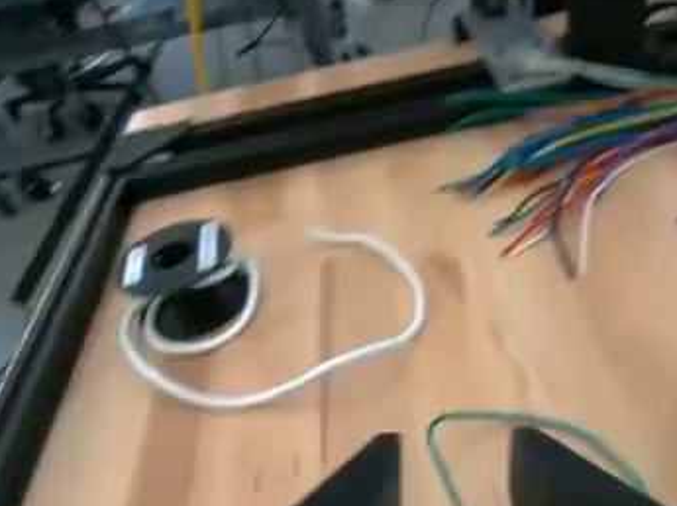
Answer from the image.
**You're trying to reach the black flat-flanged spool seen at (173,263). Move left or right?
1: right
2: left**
2

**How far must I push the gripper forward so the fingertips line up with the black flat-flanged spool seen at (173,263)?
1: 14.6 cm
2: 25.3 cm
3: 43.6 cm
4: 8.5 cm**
2

